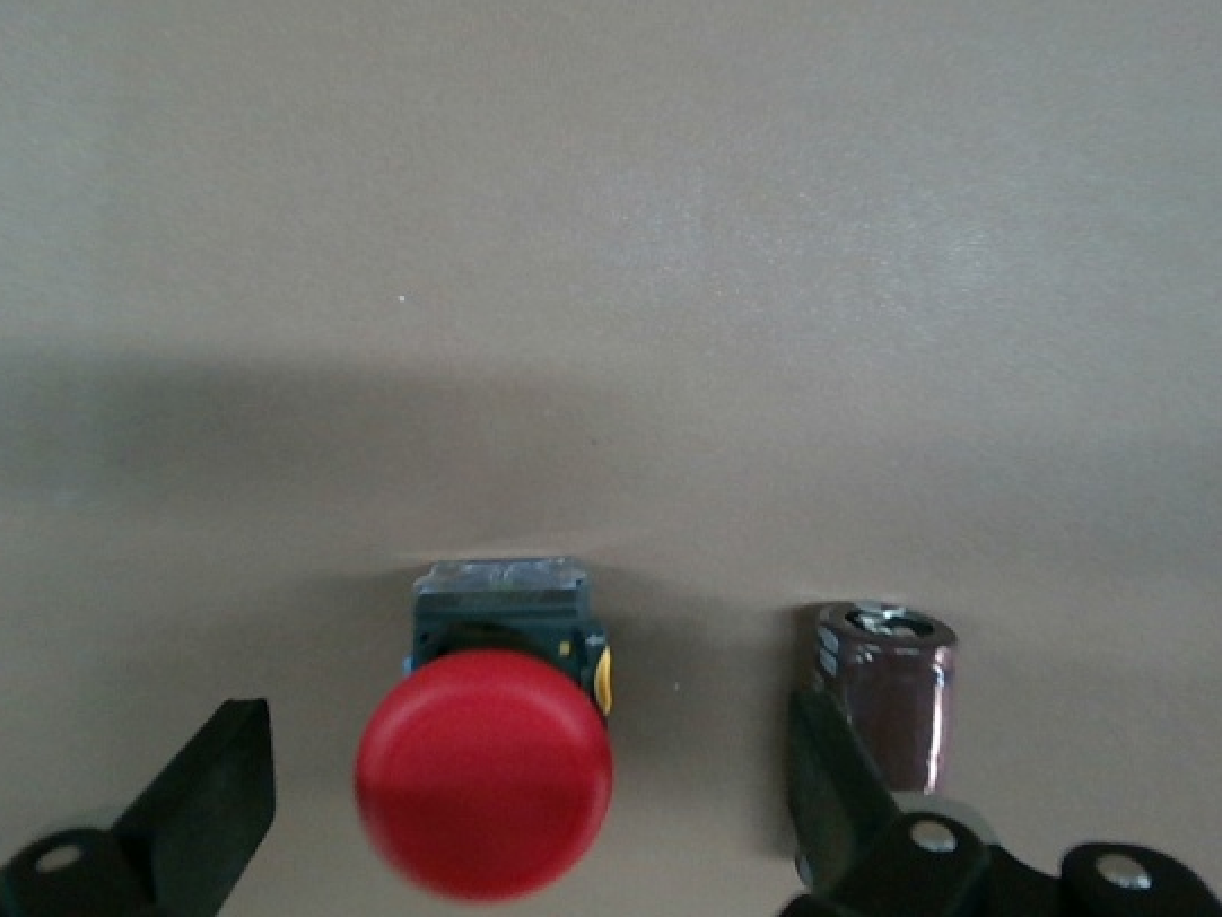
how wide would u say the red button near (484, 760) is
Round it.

About 4 cm across.

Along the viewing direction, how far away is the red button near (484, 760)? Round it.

That's 13 cm.

